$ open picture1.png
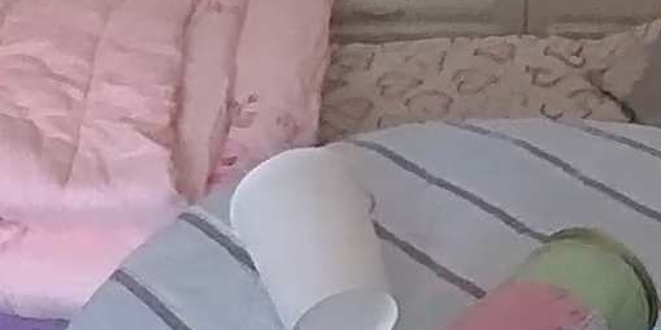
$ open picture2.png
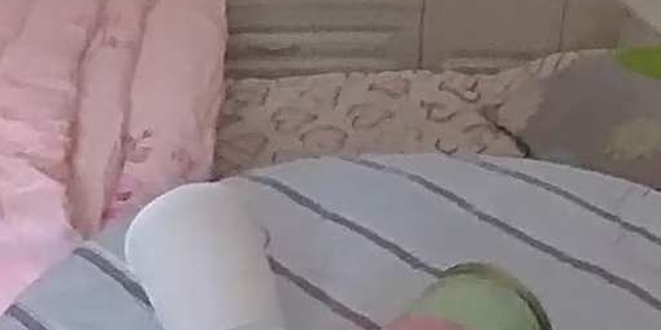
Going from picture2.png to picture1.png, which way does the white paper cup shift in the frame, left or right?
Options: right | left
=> right
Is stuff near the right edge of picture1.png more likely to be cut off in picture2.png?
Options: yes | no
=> no
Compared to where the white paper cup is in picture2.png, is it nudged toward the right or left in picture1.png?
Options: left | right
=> right
